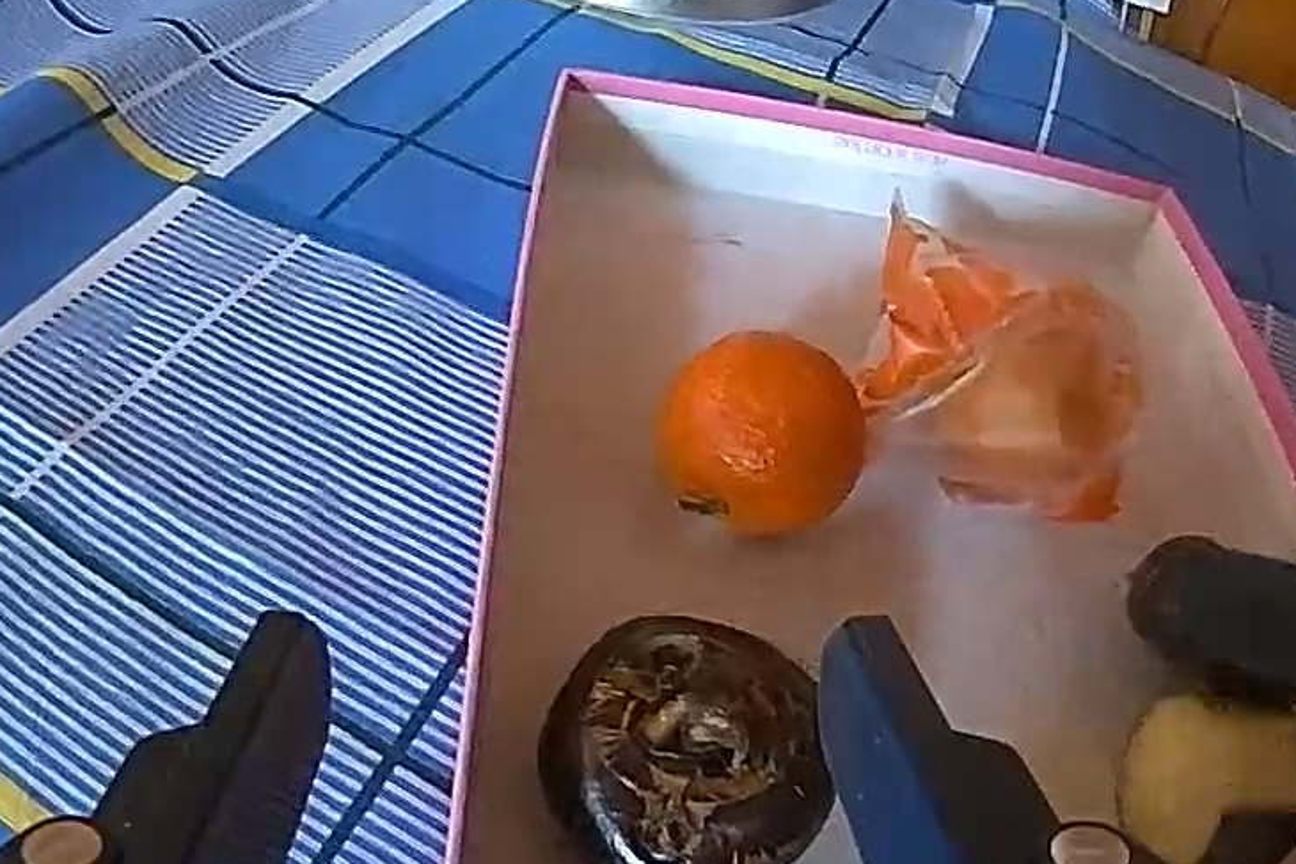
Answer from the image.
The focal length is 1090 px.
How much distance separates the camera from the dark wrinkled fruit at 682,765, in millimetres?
From the viewpoint of this photo, the dark wrinkled fruit at 682,765 is 152 mm away.
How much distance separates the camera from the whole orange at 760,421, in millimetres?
From the viewpoint of this photo, the whole orange at 760,421 is 193 mm away.
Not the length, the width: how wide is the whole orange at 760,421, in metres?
The real width of the whole orange at 760,421 is roughly 0.039 m.
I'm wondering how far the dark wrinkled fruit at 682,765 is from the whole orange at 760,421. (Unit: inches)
Going straight from the whole orange at 760,421 to the dark wrinkled fruit at 682,765 covers 2.6 in.
